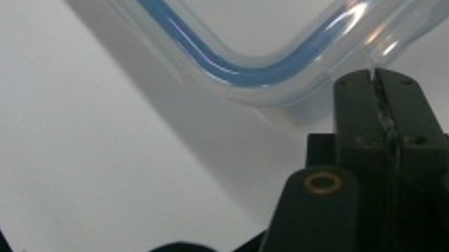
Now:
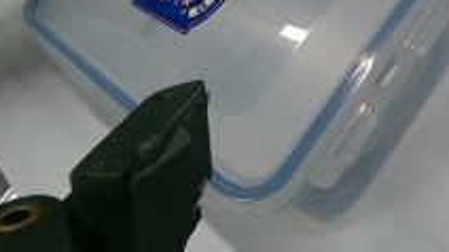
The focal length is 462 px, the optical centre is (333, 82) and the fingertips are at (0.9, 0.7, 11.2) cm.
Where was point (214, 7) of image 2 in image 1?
out of view
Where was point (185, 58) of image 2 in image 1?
out of view
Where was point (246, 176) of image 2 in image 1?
[238, 51]
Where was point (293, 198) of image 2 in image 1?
[298, 92]
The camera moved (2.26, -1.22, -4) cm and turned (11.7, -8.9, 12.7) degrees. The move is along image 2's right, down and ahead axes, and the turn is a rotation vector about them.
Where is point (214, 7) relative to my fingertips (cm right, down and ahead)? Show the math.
In image 1: out of view, so can't triangulate
Depth by eye ≈ 17.8 cm
Right of the camera = (x - centre x) * depth / focal length = (214 - 333) * 17.8 / 462 = -4.6 cm
Down from the camera = (y - centre y) * depth / focal length = (7 - 82) * 17.8 / 462 = -2.9 cm
Offset = (right, down, depth) - fingertips = (-4.6, -2.9, 17.8) - (0.9, 0.7, 11.2) = (-5.5, -3.6, 6.6) cm
Would the fingertips close on that exact spot? no
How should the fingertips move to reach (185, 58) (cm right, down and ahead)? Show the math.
In image 1: out of view, so can't triangulate
Depth by eye ≈ 17.3 cm
Right of the camera = (x - centre x) * depth / focal length = (185 - 333) * 17.3 / 462 = -5.5 cm
Down from the camera = (y - centre y) * depth / focal length = (58 - 82) * 17.3 / 462 = -0.9 cm
Offset = (right, down, depth) - fingertips = (-5.5, -0.9, 17.3) - (0.9, 0.7, 11.2) = (-6.4, -1.6, 6.1) cm
Would the fingertips close on that exact spot? no
